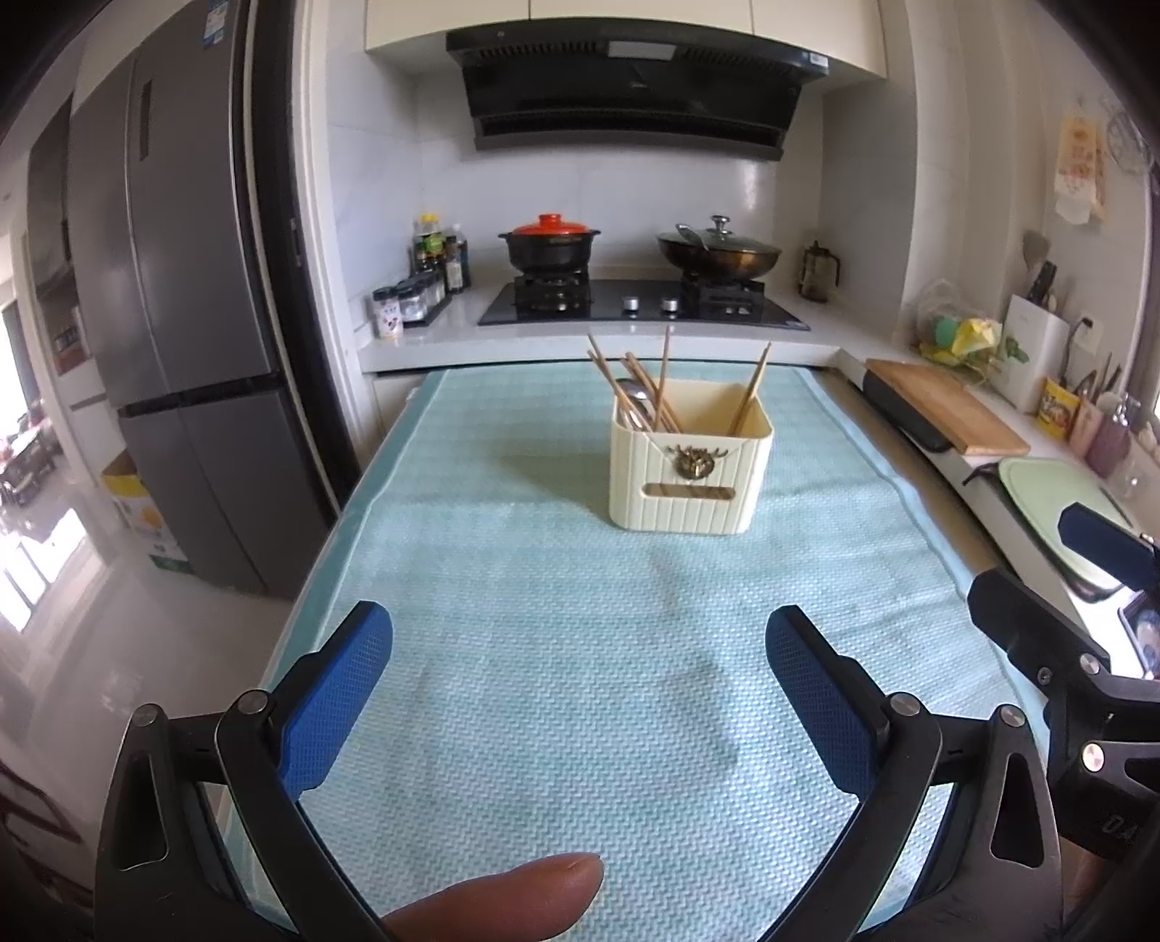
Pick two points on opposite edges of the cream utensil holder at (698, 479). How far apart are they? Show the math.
True size ≈ 15.5 cm
Edge pixels: (611, 452), (767, 461)
Size in the image = √((767 − 611)² + (461 − 452)²) = 156 px
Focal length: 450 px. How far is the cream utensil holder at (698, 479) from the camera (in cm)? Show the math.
Distance = focal length × true size ÷ size in the image = 450 × 15.5 ÷ 156 = 44.7 cm
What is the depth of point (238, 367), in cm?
78.0
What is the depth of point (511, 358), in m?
0.847
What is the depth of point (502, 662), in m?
0.358
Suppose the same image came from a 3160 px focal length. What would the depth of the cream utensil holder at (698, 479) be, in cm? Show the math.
Distance = focal length × true size ÷ size in the image = 3160 × 15.5 ÷ 156 = 314.0 cm
